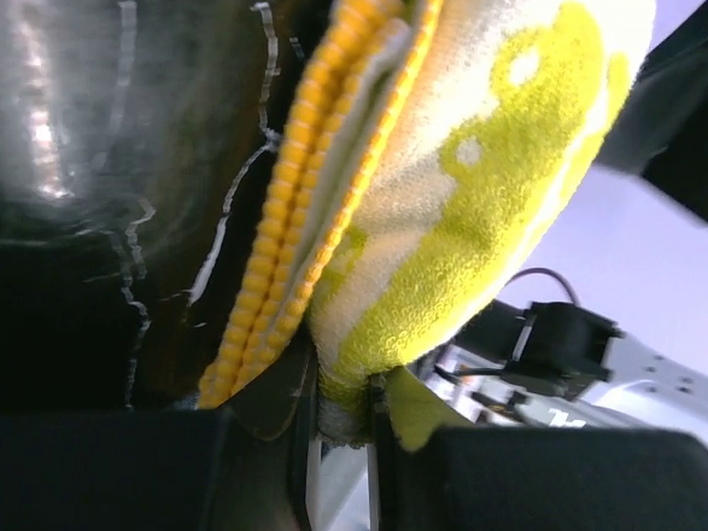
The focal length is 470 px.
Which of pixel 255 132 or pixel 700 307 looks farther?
pixel 700 307

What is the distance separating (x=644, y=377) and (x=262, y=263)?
0.430m

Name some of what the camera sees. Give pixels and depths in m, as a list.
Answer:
- cloth (470, 190): 0.104 m

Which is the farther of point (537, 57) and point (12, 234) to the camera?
point (537, 57)

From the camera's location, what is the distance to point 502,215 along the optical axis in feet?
0.341

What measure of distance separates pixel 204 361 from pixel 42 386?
0.139 feet

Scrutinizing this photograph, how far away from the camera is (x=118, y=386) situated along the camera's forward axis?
3.53 inches

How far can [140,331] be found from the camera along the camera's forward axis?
89 mm

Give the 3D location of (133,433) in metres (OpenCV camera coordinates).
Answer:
(-0.015, 0.012, 0.032)

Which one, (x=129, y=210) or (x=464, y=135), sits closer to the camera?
(x=129, y=210)

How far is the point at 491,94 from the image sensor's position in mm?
102

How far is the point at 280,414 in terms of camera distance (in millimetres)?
77

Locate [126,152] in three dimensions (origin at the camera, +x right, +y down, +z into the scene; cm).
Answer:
(-3.5, -1.7, 7.1)

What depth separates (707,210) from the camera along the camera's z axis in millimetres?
195

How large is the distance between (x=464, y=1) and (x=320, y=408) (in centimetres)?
9.7

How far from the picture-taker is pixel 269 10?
87mm

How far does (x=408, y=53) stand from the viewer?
99mm
